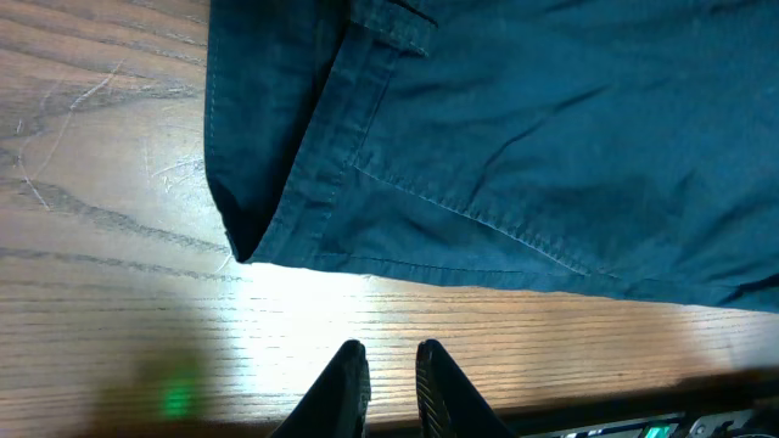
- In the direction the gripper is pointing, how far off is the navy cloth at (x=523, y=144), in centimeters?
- 11.9 cm
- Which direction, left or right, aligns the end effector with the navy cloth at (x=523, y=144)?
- right
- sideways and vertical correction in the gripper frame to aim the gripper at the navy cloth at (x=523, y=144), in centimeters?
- right: 6.4 cm / up: 2.1 cm
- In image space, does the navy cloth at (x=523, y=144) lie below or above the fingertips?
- above
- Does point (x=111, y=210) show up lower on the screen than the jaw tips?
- no
